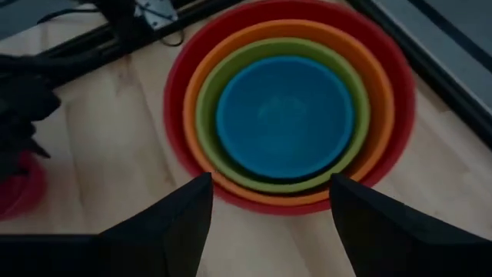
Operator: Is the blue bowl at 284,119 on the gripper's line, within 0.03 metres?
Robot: No
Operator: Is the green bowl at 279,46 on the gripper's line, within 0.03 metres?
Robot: No
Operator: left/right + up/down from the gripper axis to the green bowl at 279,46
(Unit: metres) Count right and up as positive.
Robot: 0.029, 0.055
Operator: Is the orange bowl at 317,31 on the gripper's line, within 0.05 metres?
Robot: No
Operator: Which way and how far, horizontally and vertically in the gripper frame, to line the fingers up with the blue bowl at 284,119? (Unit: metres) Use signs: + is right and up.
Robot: 0.036, -0.031
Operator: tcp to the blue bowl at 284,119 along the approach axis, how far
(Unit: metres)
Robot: 0.207
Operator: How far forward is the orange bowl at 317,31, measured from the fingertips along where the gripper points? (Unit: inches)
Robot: 8.9
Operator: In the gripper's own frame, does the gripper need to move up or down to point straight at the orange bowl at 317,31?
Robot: up
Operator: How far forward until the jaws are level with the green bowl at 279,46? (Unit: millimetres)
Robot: 237
